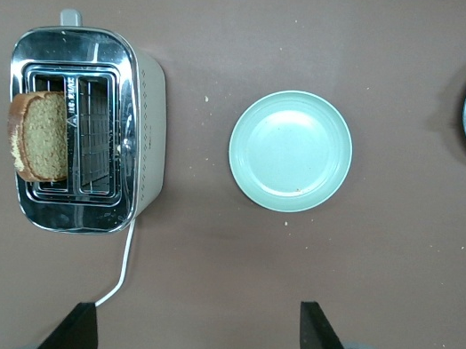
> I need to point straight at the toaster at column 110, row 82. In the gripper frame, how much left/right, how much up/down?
117 mm left / 152 mm up
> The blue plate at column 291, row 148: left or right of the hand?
right
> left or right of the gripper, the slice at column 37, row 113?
left
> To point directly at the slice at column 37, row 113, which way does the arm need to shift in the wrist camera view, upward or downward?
up
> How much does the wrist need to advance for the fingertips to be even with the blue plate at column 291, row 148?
about 418 mm
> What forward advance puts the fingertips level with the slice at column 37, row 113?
about 226 mm
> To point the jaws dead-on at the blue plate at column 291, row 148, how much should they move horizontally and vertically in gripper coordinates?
125 mm right / 76 mm up
